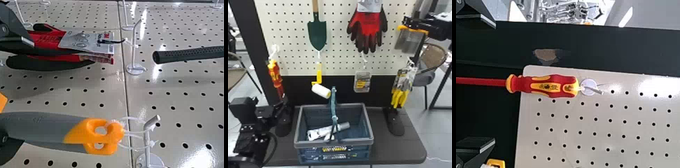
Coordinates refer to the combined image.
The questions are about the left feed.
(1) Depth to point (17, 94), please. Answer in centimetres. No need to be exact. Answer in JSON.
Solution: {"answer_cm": 24}
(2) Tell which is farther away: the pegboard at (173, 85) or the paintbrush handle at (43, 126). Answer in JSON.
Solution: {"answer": "pegboard"}
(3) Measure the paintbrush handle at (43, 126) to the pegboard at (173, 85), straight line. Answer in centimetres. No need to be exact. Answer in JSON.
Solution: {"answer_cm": 23}
